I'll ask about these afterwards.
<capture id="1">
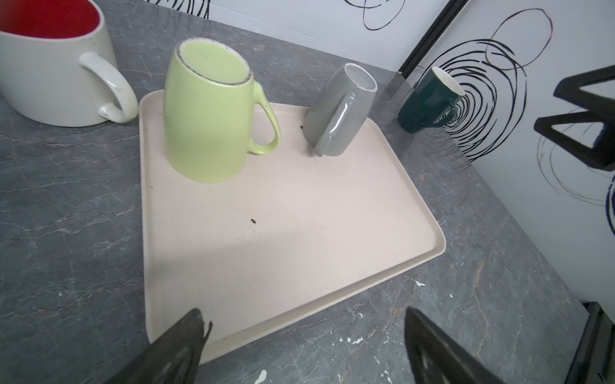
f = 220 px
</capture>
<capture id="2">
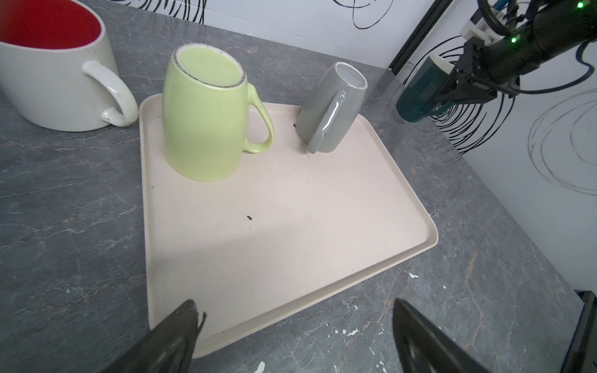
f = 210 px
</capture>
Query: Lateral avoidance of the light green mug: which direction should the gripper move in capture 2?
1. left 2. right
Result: 2. right
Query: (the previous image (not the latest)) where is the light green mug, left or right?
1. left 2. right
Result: 1. left
